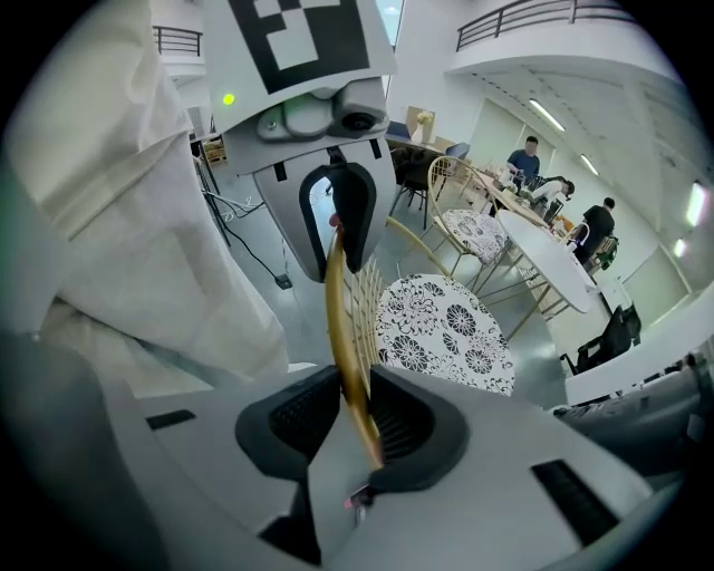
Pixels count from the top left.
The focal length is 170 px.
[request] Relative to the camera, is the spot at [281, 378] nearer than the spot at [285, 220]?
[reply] Yes.
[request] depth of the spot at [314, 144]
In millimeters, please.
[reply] Depth: 87 millimetres.
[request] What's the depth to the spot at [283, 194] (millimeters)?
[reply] Roughly 97 millimetres from the viewpoint.
